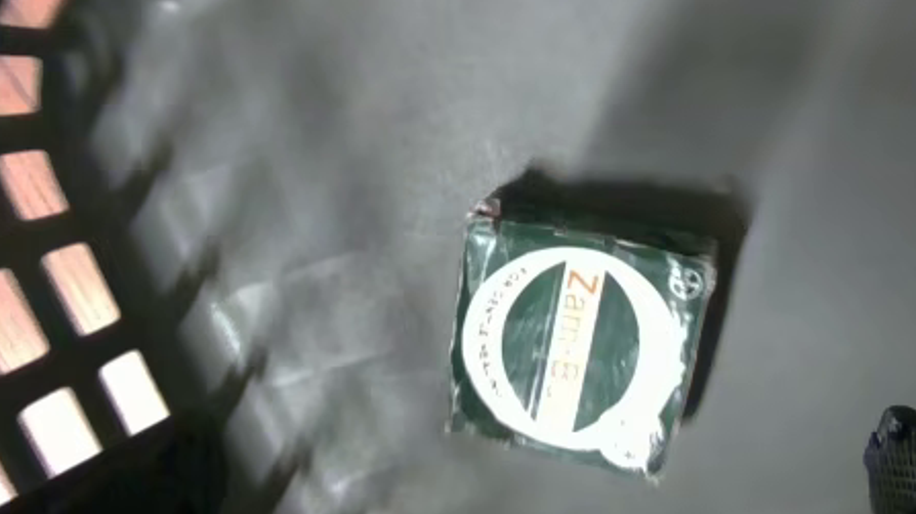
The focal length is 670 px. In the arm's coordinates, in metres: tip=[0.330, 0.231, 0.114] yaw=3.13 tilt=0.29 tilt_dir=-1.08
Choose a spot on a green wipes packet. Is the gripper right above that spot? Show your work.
Green wipes packet: pixel (587, 289)
Spot straight below the gripper: (575, 293)
Gap right in the picture ≈ 0.003 m
Gap up in the picture ≈ 0.001 m
Picture right, in the arm's axes = (cos(yaw), sin(yaw)) = (cos(3.13), sin(3.13)) = (-1.000, 0.012)
Picture up, in the arm's axes = (-sin(yaw), cos(yaw)) = (-0.012, -1.000)
Move = gap right · picture right + gap up · picture up = 0.003 · (-1.000, 0.012) + 0.001 · (-0.012, -1.000) = (-0.003, -0.001) m
Goal = tip + move = (0.330, 0.231) + (-0.003, -0.001) = (0.327, 0.230) m
Length of the move = √((-0.003)² + (-0.001)²) = 0.003 m
Lined up (within 0.02 m)? 0.003 < 0.02, so yes
